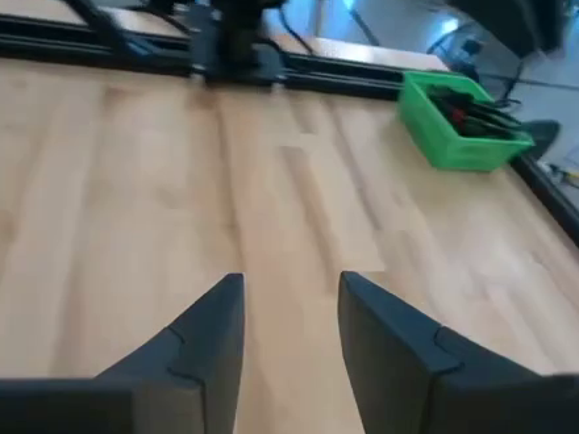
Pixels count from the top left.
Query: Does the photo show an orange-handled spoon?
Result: no
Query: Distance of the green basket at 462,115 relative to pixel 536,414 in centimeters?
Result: 57.0
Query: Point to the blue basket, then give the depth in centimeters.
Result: not found
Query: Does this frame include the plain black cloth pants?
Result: no
